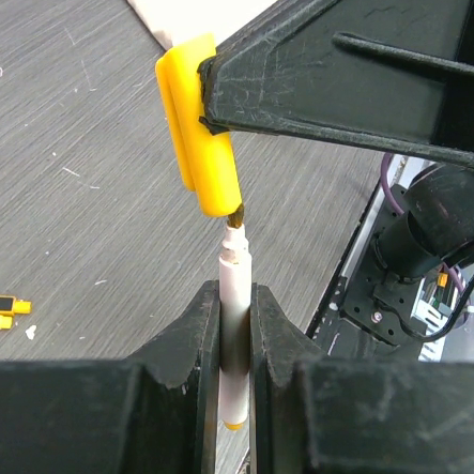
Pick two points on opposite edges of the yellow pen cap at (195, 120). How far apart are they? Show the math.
Physical size ~ 3.9 cm
Endpoints: (182, 44), (212, 217)
Size in the image = sqrt((212 - 182)**2 + (217 - 44)**2) = 176 px
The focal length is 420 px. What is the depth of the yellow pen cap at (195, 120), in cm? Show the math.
Distance from the camera = focal length * physical size / size in the image = 420 * 3.9 / 176 = 9.3 cm
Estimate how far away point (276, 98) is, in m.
0.097
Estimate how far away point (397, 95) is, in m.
0.111
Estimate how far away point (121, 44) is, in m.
0.486
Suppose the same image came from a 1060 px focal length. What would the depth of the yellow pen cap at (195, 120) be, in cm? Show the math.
Distance from the camera = focal length * physical size / size in the image = 1060 * 3.9 / 176 = 23.5 cm
